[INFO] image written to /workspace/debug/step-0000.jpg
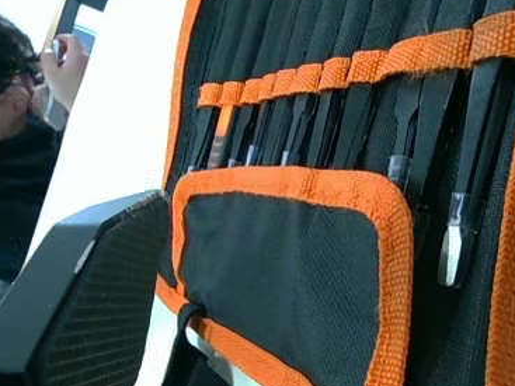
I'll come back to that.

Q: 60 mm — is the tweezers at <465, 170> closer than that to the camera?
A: no
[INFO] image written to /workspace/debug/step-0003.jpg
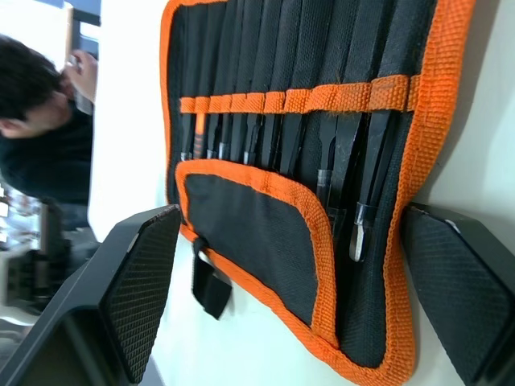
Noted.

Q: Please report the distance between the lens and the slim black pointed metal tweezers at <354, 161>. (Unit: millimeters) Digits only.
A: 110
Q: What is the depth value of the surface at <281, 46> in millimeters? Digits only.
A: 144
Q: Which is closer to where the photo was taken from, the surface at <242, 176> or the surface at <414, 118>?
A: surface at <414, 118>
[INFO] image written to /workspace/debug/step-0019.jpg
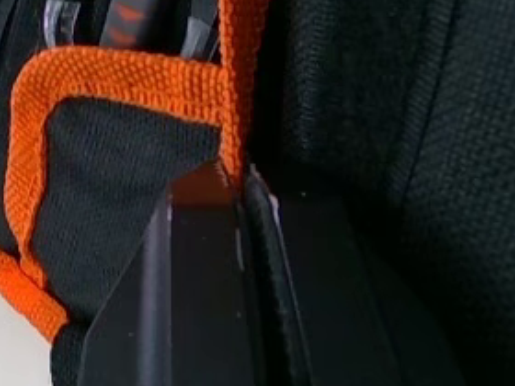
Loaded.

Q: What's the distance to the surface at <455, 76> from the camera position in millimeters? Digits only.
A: 83
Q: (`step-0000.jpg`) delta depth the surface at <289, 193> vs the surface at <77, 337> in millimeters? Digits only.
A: 105
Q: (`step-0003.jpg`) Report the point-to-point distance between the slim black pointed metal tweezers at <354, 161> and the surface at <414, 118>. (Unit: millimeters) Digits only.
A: 25
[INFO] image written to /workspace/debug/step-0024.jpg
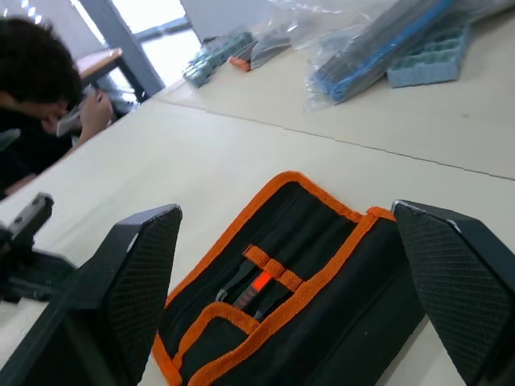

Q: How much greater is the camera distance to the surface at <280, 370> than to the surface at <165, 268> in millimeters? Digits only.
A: 94
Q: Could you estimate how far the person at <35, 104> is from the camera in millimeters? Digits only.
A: 851
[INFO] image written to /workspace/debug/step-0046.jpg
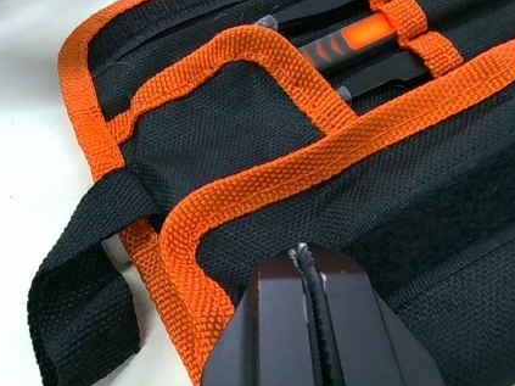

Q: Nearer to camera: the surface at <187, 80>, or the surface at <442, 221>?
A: surface at <442, 221>
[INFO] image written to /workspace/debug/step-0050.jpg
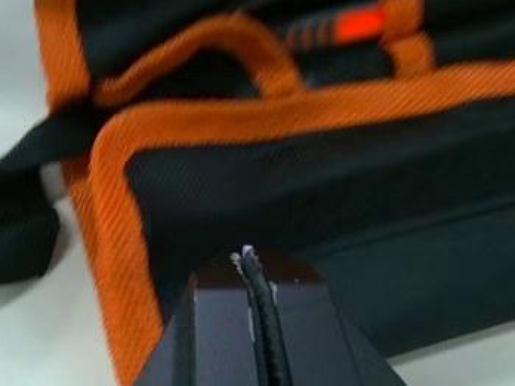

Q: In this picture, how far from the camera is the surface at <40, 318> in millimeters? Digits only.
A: 129
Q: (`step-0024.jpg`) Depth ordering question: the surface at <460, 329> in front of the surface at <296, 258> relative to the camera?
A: yes
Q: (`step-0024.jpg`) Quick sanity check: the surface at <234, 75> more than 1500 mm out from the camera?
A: no
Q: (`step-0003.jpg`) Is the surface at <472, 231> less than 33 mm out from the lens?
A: no
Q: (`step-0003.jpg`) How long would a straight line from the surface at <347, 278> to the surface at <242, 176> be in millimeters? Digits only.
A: 75
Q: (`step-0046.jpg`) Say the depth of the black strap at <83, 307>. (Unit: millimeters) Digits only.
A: 101
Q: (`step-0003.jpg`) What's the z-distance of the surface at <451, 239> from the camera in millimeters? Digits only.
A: 72
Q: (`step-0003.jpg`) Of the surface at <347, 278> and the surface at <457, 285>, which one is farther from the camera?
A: surface at <347, 278>
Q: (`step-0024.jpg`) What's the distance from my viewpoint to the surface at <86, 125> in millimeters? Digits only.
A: 887
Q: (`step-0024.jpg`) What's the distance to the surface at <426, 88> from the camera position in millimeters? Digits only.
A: 325
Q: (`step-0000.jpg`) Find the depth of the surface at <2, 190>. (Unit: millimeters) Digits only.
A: 984
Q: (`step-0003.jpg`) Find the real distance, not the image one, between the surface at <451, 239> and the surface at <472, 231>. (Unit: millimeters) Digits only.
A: 5
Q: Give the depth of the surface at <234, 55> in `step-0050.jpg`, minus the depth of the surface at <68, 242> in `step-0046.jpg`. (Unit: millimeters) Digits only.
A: 46
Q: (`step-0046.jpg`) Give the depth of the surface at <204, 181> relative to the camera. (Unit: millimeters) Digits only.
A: 117
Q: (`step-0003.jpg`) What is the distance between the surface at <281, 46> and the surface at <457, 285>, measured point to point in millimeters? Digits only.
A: 118
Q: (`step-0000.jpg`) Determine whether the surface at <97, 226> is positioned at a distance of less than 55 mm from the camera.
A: no
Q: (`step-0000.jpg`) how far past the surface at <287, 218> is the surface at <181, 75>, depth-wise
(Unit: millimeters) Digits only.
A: 107
